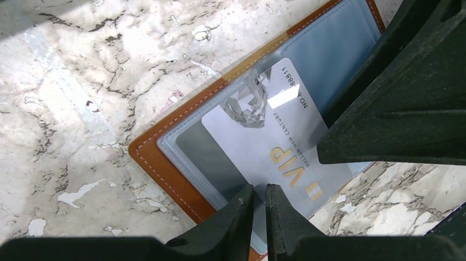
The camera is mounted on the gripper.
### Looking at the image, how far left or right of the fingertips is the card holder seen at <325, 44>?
right by 3.6 cm

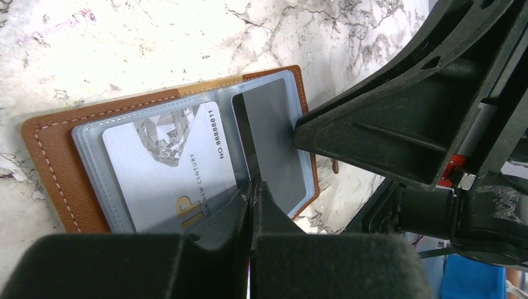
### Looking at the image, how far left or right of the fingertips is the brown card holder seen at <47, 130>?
left by 6.6 cm

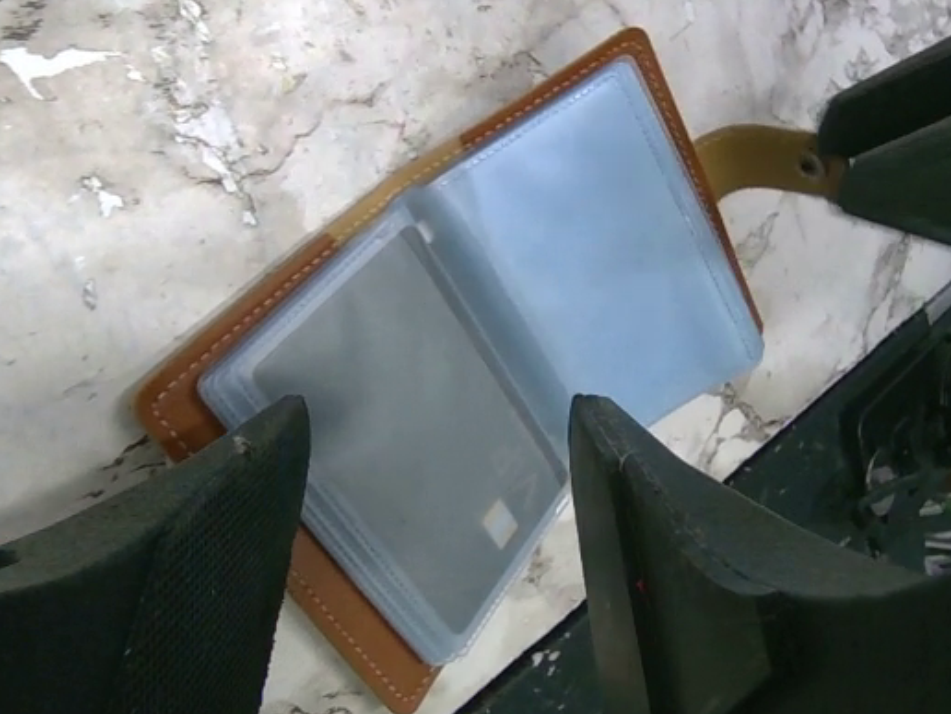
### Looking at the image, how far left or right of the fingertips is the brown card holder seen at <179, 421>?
left by 5.1 cm

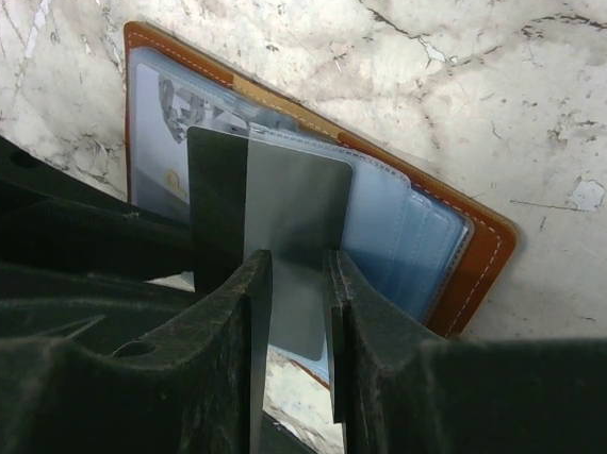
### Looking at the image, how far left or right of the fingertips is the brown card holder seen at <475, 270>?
right by 4.9 cm

